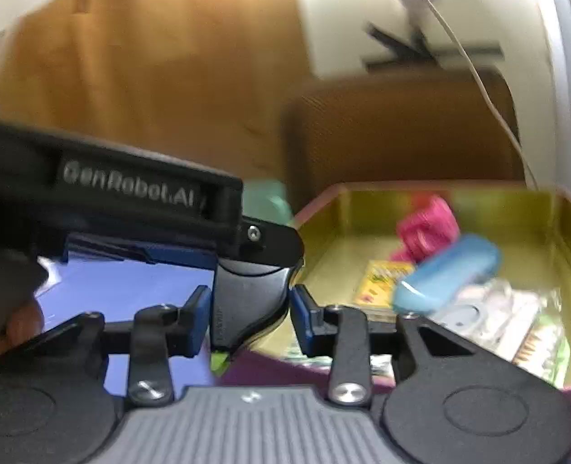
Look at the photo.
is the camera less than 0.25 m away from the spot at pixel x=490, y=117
nope
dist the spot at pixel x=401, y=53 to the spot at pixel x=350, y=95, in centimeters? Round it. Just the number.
11
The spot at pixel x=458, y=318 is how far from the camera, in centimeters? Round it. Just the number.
19
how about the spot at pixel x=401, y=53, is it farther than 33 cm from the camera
yep
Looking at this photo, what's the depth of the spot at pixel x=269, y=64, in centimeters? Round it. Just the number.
46
